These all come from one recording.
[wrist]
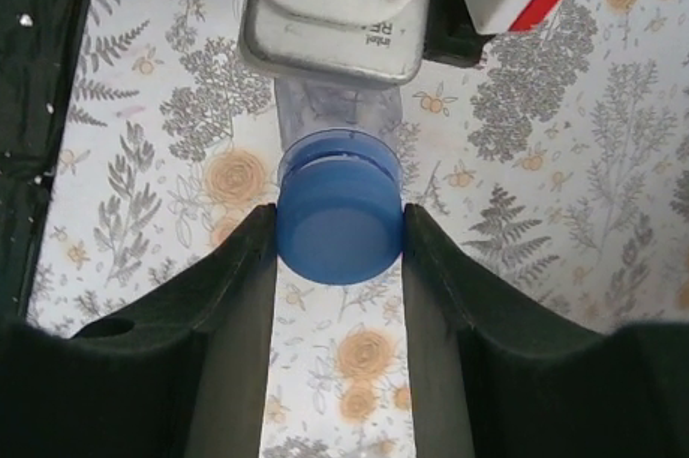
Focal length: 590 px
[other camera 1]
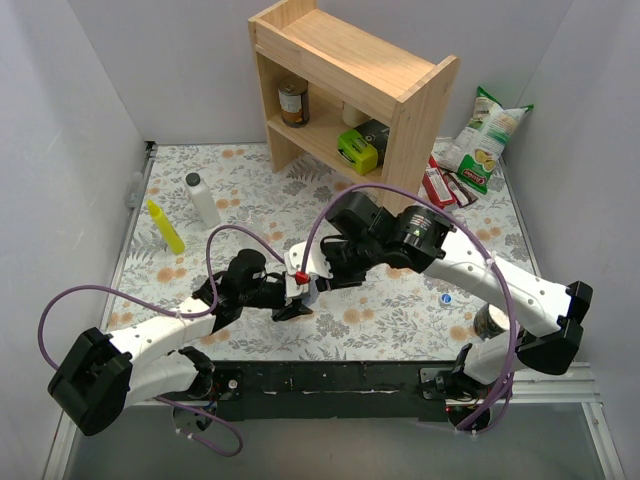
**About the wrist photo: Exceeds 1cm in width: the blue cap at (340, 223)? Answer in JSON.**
{"result": true}

